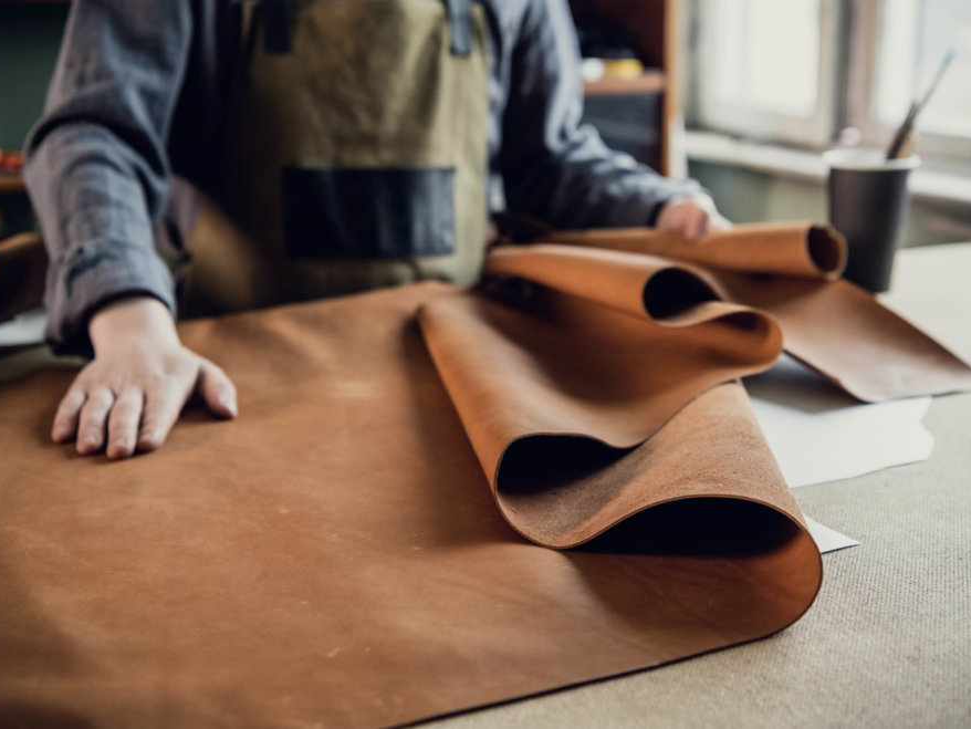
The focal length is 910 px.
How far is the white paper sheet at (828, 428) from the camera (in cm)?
75.0
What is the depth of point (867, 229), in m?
1.085
